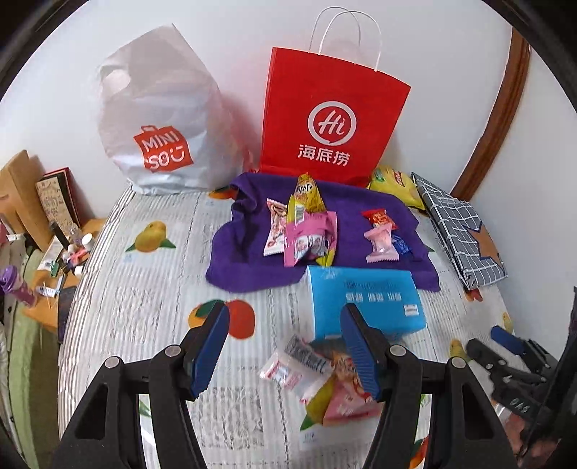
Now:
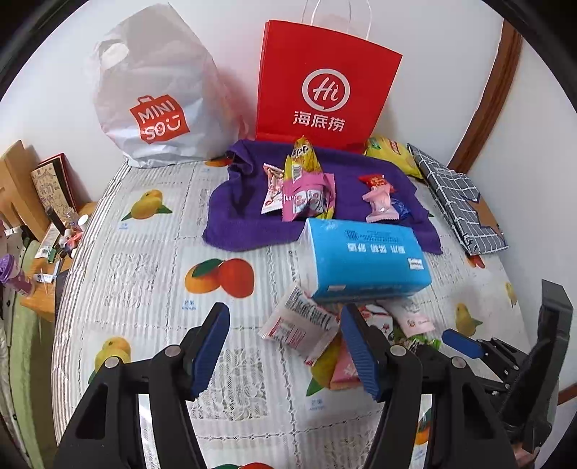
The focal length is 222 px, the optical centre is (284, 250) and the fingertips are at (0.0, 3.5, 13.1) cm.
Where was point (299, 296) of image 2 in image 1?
[297, 342]
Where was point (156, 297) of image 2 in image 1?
[161, 334]
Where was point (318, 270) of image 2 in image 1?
[316, 321]
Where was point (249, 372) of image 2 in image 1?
[248, 408]
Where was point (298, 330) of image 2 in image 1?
[295, 373]
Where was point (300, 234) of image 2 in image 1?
[301, 279]
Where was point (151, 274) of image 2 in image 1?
[155, 310]
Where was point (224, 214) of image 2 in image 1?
[227, 257]
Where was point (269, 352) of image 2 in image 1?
[267, 391]
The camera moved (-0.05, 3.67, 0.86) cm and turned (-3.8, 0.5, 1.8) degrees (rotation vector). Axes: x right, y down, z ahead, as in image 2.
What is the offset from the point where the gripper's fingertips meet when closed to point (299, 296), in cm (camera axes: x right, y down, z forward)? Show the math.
In image 1: (297, 342)
Lens distortion: too large to triangulate
Estimated depth ≈ 22.0 cm
Right of the camera = (x - centre x) * depth / focal length = (299 - 284) * 22.0 / 222 = 1.5 cm
Down from the camera = (y - centre y) * depth / focal length = (296 - 250) * 22.0 / 222 = 4.6 cm
From the fingertips = (right, down, depth) - fingertips = (1.5, 4.6, 22.0) - (0.0, 3.5, 13.1) = (1.5, 1.1, 8.9) cm
Between the fingers? no
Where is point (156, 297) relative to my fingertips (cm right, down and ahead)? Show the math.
In image 1: (161, 334)
Lens distortion: too large to triangulate
Estimated depth ≈ 22.2 cm
Right of the camera ≈ -14.9 cm
Down from the camera ≈ 5.4 cm
From the fingertips = (right, down, depth) - fingertips = (-14.9, 5.4, 22.2) - (0.0, 3.5, 13.1) = (-14.9, 1.9, 9.1) cm
Between the fingers? no
